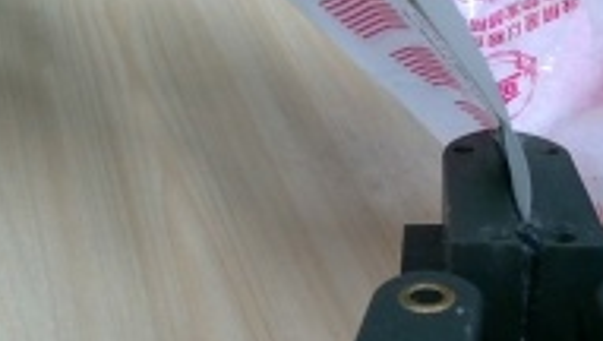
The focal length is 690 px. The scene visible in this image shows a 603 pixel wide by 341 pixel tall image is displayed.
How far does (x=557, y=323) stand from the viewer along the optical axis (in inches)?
2.98

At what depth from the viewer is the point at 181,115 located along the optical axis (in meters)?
0.30

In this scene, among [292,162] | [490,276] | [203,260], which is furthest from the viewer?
[292,162]

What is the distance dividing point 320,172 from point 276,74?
0.06 metres

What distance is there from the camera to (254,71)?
12.51 inches

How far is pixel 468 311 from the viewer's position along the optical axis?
68mm

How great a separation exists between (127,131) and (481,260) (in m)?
0.23

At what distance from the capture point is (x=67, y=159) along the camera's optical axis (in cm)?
28.3

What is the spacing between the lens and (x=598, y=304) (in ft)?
0.22

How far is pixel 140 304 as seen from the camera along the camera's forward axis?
246 mm

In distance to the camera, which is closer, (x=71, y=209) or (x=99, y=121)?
(x=71, y=209)

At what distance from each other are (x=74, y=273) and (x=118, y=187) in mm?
37

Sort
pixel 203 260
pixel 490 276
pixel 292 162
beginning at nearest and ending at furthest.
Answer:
pixel 490 276 < pixel 203 260 < pixel 292 162

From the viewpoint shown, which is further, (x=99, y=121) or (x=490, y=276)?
(x=99, y=121)

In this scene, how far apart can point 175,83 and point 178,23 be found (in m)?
0.04

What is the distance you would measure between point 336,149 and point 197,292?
8.2cm

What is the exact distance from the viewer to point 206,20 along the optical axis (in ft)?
1.11

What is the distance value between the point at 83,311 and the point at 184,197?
0.05 metres

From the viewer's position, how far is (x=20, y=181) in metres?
0.28

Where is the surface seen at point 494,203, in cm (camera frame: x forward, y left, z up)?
(8.5, -2.4, -0.4)

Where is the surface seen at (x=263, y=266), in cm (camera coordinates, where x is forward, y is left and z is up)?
(25.6, 1.2, -3.4)

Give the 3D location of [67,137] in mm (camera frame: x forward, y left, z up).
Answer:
(289, 88, 13)

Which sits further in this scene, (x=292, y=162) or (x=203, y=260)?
(x=292, y=162)
